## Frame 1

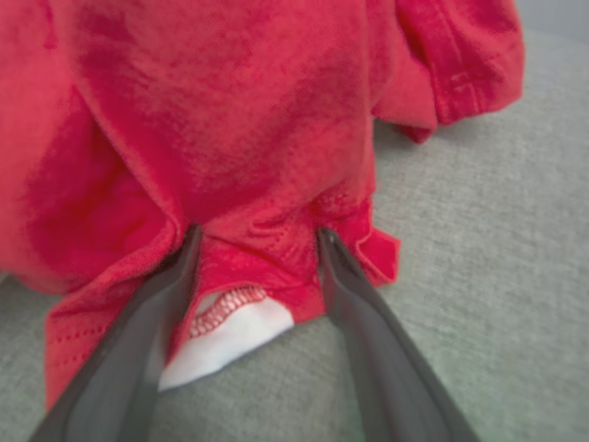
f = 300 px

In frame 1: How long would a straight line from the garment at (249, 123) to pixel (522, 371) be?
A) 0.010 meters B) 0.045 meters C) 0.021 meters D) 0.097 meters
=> D)
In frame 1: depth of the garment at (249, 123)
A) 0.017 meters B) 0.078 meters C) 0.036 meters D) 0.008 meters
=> B)
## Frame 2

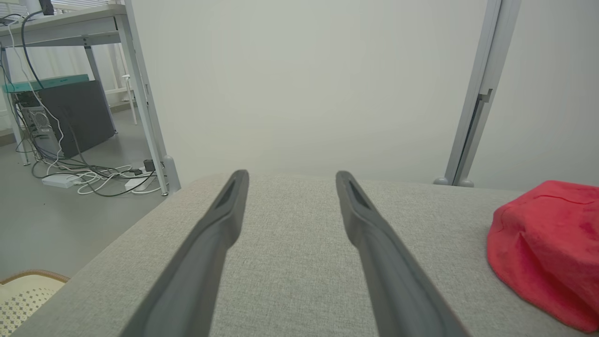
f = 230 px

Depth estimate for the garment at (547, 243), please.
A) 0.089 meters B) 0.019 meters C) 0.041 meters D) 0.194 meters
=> D)
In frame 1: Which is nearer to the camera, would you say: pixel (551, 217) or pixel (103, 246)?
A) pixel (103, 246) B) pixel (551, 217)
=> A)
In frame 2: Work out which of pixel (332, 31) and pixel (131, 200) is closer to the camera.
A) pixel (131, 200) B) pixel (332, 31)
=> B)
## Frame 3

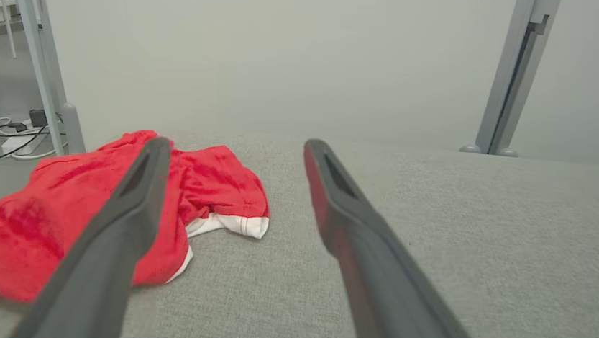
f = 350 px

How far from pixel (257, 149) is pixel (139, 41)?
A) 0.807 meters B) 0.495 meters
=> B)
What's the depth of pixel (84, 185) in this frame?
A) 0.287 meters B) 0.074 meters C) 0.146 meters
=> A)
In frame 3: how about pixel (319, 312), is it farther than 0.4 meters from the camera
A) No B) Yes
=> A)
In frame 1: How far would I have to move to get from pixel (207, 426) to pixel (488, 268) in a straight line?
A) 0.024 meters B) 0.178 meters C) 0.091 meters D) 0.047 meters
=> C)
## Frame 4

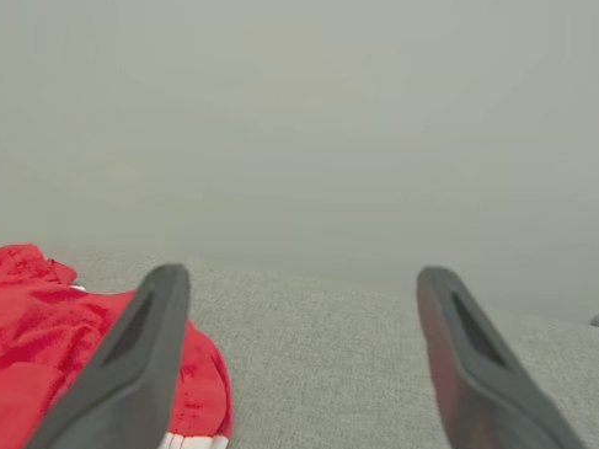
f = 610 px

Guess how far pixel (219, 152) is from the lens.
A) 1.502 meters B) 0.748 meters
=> B)
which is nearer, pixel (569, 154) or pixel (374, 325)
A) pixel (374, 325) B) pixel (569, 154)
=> A)
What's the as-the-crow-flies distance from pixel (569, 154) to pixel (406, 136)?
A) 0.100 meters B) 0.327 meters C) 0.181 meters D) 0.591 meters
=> C)
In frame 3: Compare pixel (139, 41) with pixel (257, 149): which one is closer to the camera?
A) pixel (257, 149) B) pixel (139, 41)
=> A)
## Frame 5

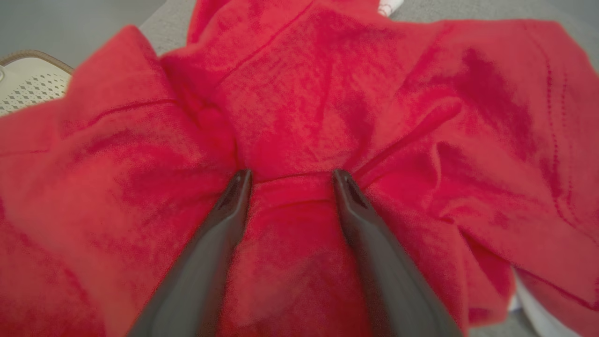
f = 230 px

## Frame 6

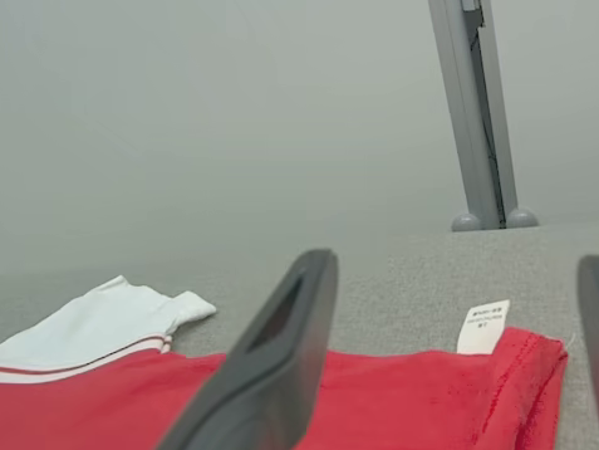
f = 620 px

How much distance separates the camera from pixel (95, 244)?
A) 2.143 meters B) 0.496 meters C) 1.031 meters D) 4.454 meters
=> C)
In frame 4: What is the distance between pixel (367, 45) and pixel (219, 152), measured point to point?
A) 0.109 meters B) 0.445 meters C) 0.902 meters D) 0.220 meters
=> D)
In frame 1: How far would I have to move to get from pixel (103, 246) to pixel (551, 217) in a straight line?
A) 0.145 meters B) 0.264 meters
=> A)
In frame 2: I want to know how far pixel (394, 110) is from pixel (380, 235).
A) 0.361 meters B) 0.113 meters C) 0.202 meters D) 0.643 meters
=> D)
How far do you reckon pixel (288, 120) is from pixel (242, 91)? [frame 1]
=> 0.014 meters
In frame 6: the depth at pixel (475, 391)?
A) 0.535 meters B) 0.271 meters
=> B)
